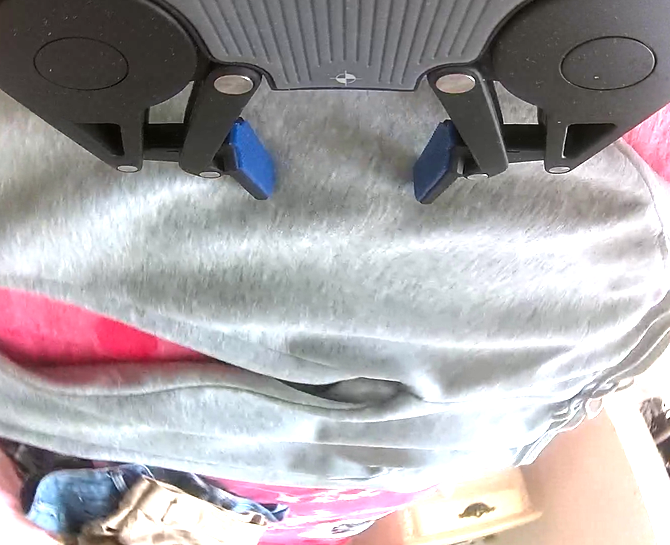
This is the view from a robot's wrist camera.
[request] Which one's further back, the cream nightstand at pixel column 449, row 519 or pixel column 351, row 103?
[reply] the cream nightstand at pixel column 449, row 519
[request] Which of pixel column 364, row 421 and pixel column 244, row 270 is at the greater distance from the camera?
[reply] pixel column 364, row 421
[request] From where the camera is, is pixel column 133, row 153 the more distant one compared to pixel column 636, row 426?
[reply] no
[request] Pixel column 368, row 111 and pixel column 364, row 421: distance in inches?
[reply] 7.8 in
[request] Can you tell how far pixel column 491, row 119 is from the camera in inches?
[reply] 2.8 in
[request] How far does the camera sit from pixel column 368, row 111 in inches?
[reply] 5.4 in
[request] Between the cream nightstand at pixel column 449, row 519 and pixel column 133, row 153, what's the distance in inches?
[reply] 46.7 in
